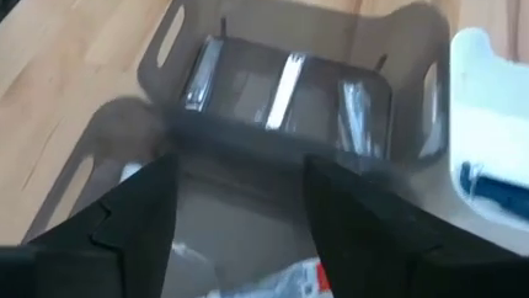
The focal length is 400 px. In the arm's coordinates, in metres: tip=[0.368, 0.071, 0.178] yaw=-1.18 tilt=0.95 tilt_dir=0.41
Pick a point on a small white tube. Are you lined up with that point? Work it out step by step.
Small white tube: at (260, 292)
Spot straight below the gripper: (232, 285)
Offset right in the picture ≈ 0.017 m
Offset up in the picture ≈ -0.007 m
Picture right, in the arm's axes = (cos(yaw), sin(yaw)) = (cos(-1.18), sin(-1.18)) = (0.381, -0.925)
Picture up, in the arm's axes = (-sin(yaw), cos(yaw)) = (0.925, 0.381)
Move = offset right × picture right + offset up × picture up = 0.017 × (0.381, -0.925) + (-0.007) × (0.925, 0.381) = (0.000, -0.018) m
New position = tip + move = (0.368, 0.071) + (0.000, -0.018) = (0.368, 0.053) m
Distance to move = √(0.000² + (-0.018)²) = 0.018 m
Lined up (within 0.02 m)? 0.018 < 0.02, so yes
